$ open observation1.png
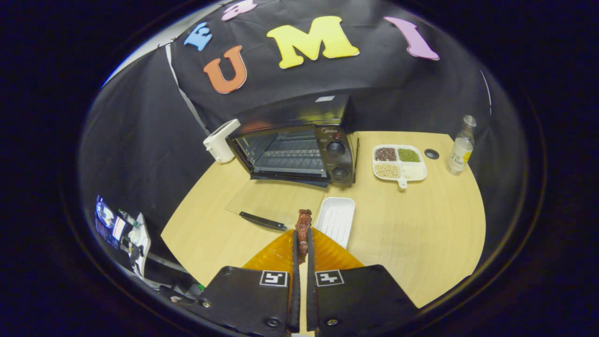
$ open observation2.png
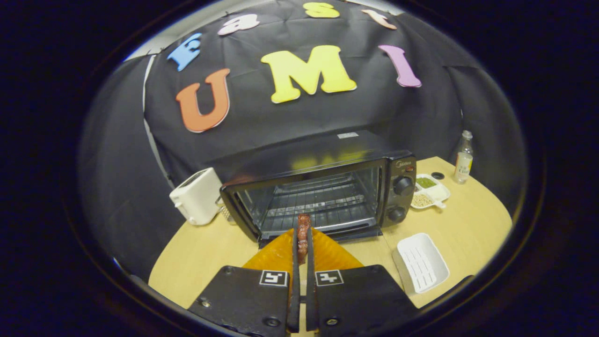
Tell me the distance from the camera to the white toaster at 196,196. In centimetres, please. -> 40.0 centimeters
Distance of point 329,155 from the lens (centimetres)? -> 26.7 centimeters
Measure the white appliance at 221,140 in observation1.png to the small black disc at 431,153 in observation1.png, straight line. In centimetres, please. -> 86.5 centimeters
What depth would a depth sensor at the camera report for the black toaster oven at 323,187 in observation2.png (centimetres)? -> 44.0 centimeters
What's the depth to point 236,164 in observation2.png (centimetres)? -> 62.2 centimeters
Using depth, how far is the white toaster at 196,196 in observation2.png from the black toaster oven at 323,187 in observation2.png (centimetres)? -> 41.6 centimeters
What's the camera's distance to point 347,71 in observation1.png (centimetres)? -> 46.4 centimeters
